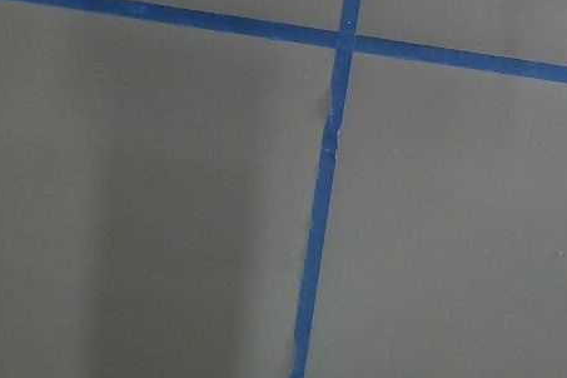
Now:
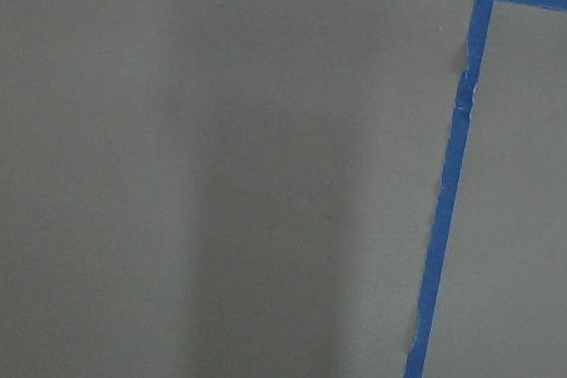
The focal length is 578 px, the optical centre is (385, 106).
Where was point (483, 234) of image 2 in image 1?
[352, 264]
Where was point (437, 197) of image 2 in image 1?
[308, 232]
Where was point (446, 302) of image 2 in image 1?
[320, 329]
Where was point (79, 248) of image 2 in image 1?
out of view
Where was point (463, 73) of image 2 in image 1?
[328, 117]
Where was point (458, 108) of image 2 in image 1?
[325, 149]
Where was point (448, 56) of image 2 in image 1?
[314, 103]
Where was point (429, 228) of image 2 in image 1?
[302, 261]
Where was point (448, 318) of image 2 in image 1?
[323, 344]
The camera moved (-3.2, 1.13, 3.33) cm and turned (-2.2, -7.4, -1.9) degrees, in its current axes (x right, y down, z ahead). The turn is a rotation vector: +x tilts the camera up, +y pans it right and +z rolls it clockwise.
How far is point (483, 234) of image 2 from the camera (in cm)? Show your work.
In image 1: (352, 264)
Lens distortion: small
Without the rotation = (352, 264) rotated by (2.2, 7.4, 1.9) degrees = (422, 240)
Disparity in x = 422 - 483 = -61 px
Pixels from centre = 422 - 385 = 37 px
Depth = (focal length * move right - pixels from centre * move ahead) / disparity = (578 * (-3.2) - 37 * 3.33) / (-61) = (-1849.6 - 123.21) / (-61) = -1972.81 / (-61) = 32.3 cm
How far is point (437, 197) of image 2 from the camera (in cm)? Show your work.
In image 1: (308, 232)
Lens distortion: small
Without the rotation = (308, 232) rotated by (2.2, 7.4, 1.9) degrees = (380, 207)
Disparity in x = 380 - 437 = -57 px
Pixels from centre = 380 - 385 = -5 px
Depth = (focal length * move right - pixels from centre * move ahead) / disparity = (578 * (-3.2) - (-5) * 3.33) / (-57) = (-1849.6 - (-16.65)) / (-57) = -1832.95 / (-57) = 32.2 cm
